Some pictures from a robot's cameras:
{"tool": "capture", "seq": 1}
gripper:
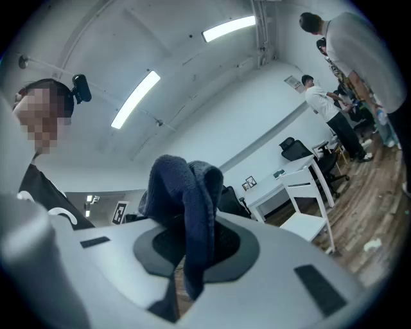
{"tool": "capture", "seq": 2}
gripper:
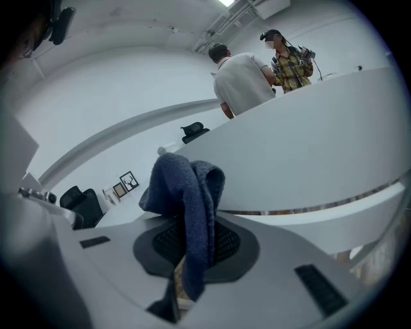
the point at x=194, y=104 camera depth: 152 cm.
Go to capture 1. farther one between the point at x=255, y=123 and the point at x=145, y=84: The point at x=255, y=123.
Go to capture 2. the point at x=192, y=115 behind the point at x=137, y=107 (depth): 59 cm.
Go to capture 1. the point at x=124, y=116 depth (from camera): 129 cm.
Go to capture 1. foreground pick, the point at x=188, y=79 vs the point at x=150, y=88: The point at x=150, y=88.
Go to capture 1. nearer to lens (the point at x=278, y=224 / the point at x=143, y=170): The point at x=278, y=224.
